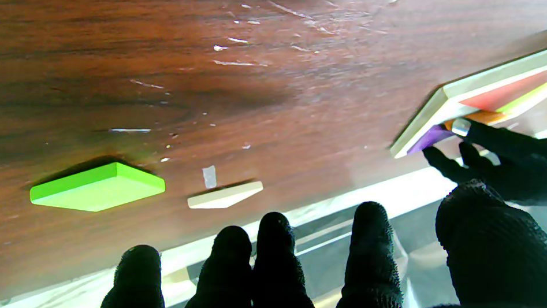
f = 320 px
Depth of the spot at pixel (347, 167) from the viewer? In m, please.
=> 0.396 metres from the camera.
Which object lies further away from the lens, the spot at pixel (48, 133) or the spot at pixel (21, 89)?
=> I think the spot at pixel (48, 133).
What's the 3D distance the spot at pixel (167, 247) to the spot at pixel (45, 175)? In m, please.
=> About 0.409 metres apart.
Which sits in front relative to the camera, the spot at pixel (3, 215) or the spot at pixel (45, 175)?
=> The spot at pixel (45, 175) is nearer the lens.
